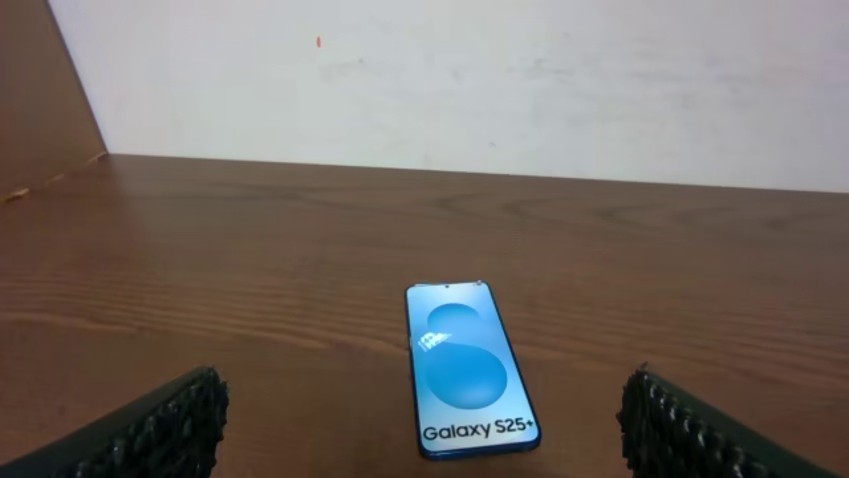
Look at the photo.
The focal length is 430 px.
[request] Robot, how far forward along the gripper's axis is the phone @ <475, 417> from your fingertips (m)? Round it. Number only.
[reply] 0.12
[request] need the TCP aimed at the phone @ <475, 417>, camera frame up or down?
[reply] down
[request] Is the phone @ <475, 417> left or right of the gripper, and by how much (m)? Round it. Number only. Count right as positive.
[reply] 0.03
